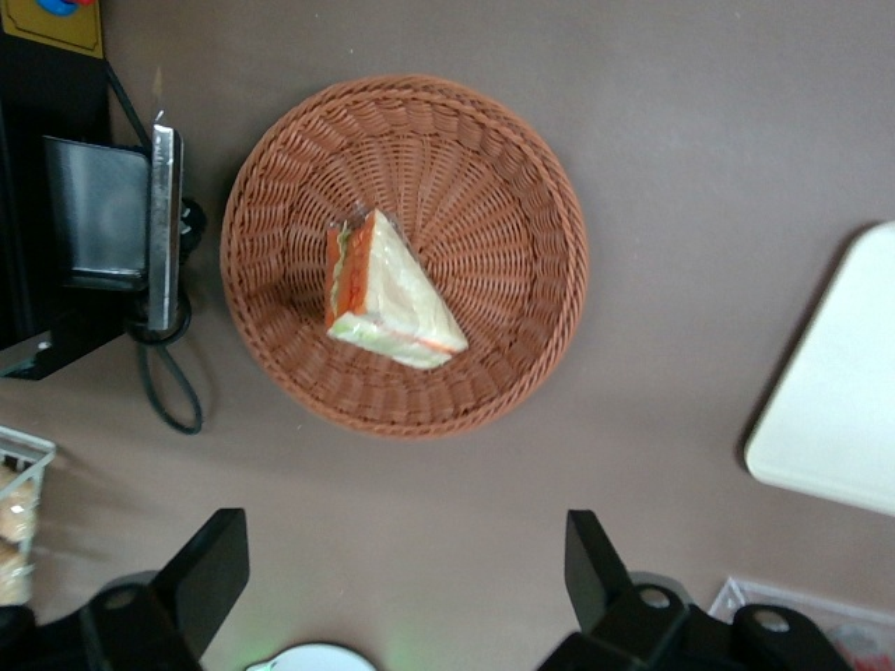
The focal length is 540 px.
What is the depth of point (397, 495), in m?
0.569
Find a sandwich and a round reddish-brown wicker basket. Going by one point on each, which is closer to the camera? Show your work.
Sandwich: at (385, 297), depth ≈ 38.2 cm
Round reddish-brown wicker basket: at (518, 225), depth ≈ 45.7 cm
Compare the depths: 38.2 < 45.7
Closer: sandwich
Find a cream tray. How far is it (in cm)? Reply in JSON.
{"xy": [839, 406], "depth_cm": 52.1}
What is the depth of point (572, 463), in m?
0.553
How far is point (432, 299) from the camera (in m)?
0.433
